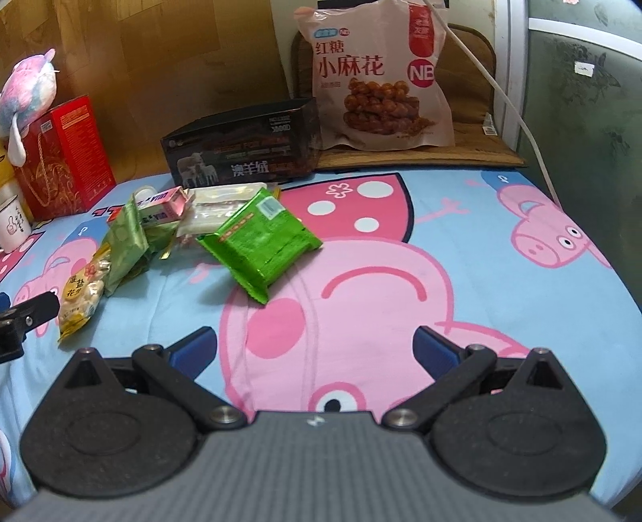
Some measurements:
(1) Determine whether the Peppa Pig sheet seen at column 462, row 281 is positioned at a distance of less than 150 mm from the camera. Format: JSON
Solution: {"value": false}
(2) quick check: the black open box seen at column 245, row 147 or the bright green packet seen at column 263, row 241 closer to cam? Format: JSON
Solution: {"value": "bright green packet"}
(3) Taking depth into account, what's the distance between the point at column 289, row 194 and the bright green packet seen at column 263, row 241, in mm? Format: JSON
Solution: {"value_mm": 133}
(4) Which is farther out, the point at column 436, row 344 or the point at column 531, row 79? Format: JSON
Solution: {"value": "point at column 531, row 79"}
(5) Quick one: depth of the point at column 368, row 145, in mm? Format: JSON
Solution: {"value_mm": 414}
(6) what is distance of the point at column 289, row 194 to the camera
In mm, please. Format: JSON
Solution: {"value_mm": 343}
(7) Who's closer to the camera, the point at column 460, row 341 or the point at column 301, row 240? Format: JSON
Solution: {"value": "point at column 460, row 341"}
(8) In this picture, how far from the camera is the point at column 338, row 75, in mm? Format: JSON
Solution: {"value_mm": 366}
